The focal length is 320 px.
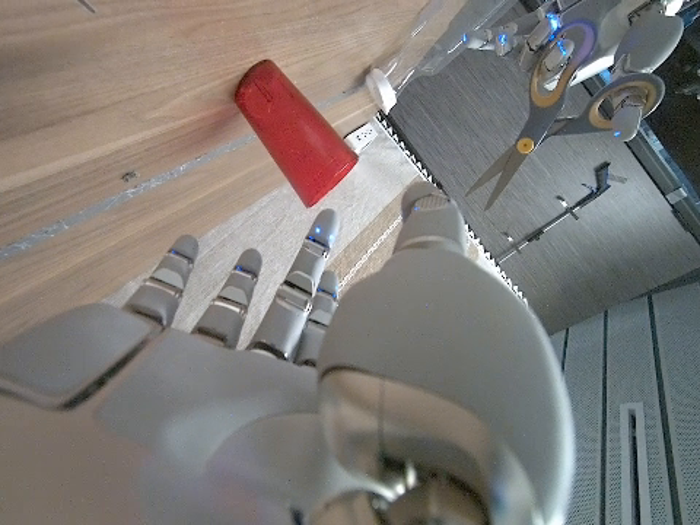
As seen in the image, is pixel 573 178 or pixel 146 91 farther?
pixel 573 178

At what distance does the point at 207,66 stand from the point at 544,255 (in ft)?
6.854

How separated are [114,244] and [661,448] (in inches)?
71.17

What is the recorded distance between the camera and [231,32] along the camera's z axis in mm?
262

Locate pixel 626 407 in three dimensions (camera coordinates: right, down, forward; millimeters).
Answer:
(1146, 569, 1510)

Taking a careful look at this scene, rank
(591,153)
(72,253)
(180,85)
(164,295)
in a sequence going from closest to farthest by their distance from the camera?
(164,295) < (180,85) < (72,253) < (591,153)

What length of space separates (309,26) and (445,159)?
1837 millimetres

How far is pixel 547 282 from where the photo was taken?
203.3cm

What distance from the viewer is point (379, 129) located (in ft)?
3.709

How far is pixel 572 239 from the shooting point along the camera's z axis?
1.921 metres

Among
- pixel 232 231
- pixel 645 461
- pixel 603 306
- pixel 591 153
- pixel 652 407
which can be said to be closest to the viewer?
pixel 232 231

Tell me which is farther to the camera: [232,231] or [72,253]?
[232,231]

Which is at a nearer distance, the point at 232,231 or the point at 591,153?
the point at 232,231

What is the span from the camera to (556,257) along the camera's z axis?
1.970 metres

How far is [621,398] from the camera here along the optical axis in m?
1.554

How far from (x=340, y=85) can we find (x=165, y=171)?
34.9 cm

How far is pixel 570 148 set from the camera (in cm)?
178.5

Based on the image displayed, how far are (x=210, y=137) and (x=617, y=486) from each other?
5.580 ft

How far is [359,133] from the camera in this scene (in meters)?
1.038

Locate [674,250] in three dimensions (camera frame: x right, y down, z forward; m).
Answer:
(1.614, -0.052, 1.868)

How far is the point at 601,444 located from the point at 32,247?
1.894 m

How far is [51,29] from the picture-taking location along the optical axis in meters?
0.154

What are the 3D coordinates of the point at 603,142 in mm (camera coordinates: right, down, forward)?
(1199, -532, 1756)
